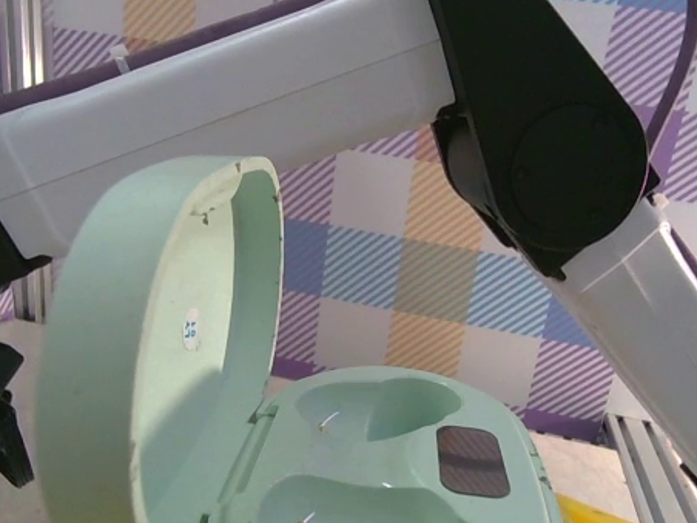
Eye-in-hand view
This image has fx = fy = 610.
1. Distance, the spot at pixel <526, 460> to the spot at pixel <17, 343> (centimetres)? No need to be exact.
About 73 centimetres.
2. depth from camera for the spot at pixel <47, 182>
Report lengths in centimetres. No need to be exact.
That's 23 centimetres.
3. depth from camera for the spot at pixel <22, 352>
Report lengths in centimetres. No need to be exact.
Around 67 centimetres.
4. Is the spot at pixel <526, 460> more distant from the camera than 20 centimetres? Answer yes or no.
no
5. Which is farther out, the spot at pixel <17, 343> or the spot at pixel <185, 389>?
I think the spot at pixel <17, 343>.
6. From the camera, how far is the spot at pixel <611, 269> (centimetres)? No need to be exact.
The depth is 25 centimetres.
7. The spot at pixel <443, 304> is less than 100 centimetres from camera, true? Answer yes or no.
yes
